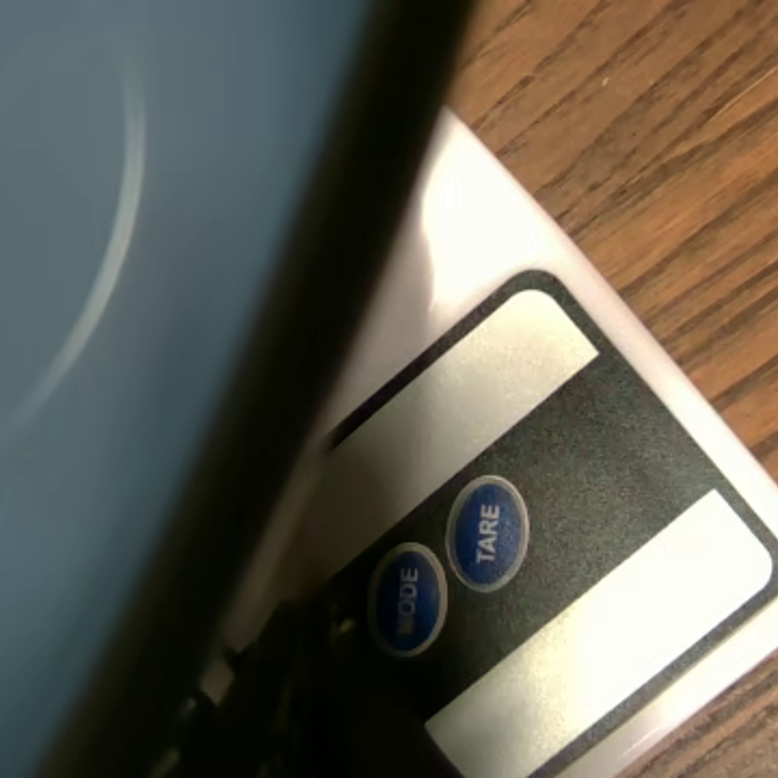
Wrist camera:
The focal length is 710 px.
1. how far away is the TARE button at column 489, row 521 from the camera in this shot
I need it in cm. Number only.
9.5
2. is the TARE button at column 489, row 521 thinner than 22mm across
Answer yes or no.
Yes
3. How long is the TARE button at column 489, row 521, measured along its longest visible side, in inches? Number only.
0.6
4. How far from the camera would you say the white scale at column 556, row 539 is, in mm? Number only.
94
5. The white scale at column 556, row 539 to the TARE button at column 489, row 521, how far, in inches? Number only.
0.4
